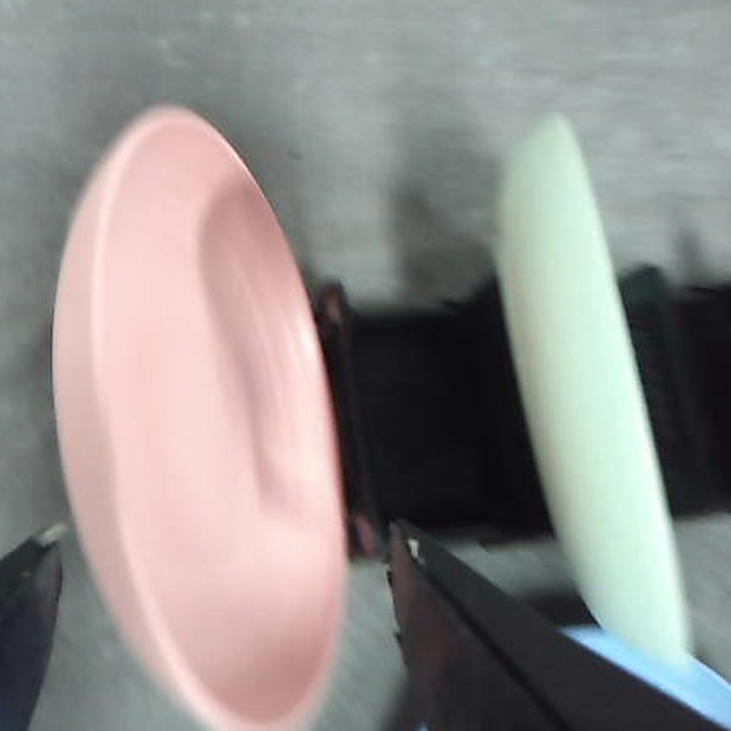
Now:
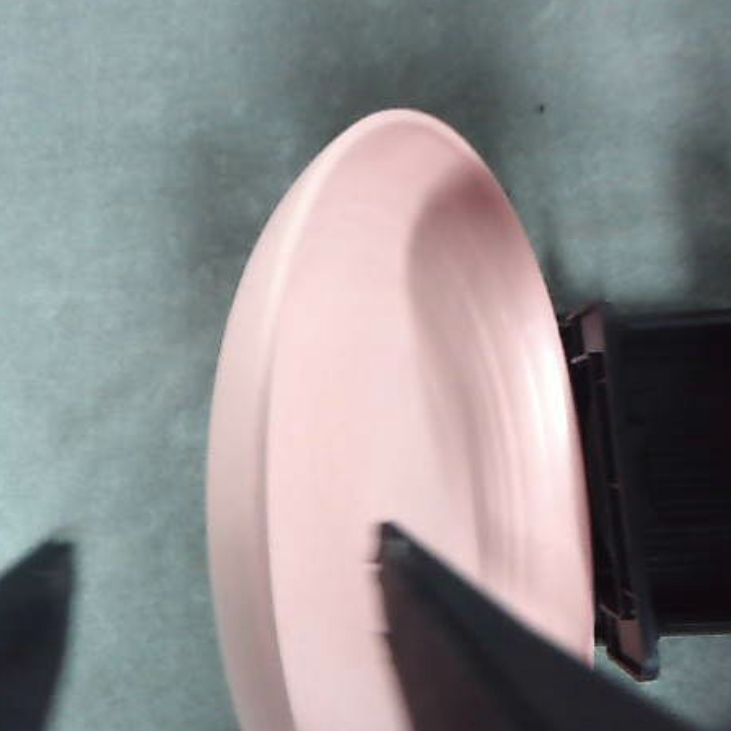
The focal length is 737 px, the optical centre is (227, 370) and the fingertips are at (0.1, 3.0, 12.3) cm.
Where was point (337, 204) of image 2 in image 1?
[139, 189]
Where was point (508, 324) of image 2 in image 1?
[274, 304]
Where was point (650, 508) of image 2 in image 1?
[382, 458]
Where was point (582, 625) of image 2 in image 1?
[339, 544]
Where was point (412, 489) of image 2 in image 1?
[209, 440]
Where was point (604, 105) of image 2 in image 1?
[341, 157]
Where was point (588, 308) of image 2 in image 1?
[330, 291]
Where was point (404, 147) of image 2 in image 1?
[189, 147]
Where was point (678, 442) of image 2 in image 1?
[399, 405]
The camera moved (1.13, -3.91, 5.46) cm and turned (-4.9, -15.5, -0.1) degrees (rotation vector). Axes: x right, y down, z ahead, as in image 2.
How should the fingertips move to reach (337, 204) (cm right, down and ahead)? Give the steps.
Same point in image 1: (139, 189)
Lens distortion: small
Corrected for the turn = (139, 189) rotated by (4.9, 15.5, 0.1) degrees = (340, 119)
Shift in y = 119 - 204 = -85 px
Pixels from centre = 119 - 370 = -251 px
Depth = (focal length * move down - pixels from centre * move ahead) / shift = (737 * (-3.91) - (-251) * 5.46) / (-85) = (-2881.67 - (-1370.46)) / (-85) = -1511.21 / (-85) = 17.8 cm
Right of the camera = (x - centre x) * depth / focal length = (337 - 227) * 17.8 / 737 = 2.7 cm
Down from the camera = (y - centre y) * depth / focal length = (204 - 370) * 17.8 / 737 = -4.0 cm
From the fingertips = (right, down, depth) - fingertips = (2.7, -4.0, 17.8) - (0.1, 3.0, 12.3) = (2.6, -7.0, 5.5) cm
Is that point where the fingertips would close? no
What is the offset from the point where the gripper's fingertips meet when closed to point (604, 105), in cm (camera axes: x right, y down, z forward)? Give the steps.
Same point in image 1: (341, 157)
Lens distortion: small
Corrected for the turn = (341, 157) rotated by (4.9, 15.5, 0.1) degrees = (568, 65)
Shift in y = 65 - 105 = -40 px
Pixels from centre = 65 - 370 = -305 px
Depth = (focal length * move down - pixels from centre * move ahead) / shift = (737 * (-3.91) - (-305) * 5.46) / (-40) = (-2881.67 - (-1665.3)) / (-40) = -1216.37 / (-40) = 30.4 cm
Right of the camera ~ 15.4 cm
Down from the camera ~ -10.9 cm
From the fingertips = (right, down, depth) - fingertips = (15.4, -10.9, 30.4) - (0.1, 3.0, 12.3) = (15.3, -13.9, 18.1) cm
Is that point where the fingertips would close? no
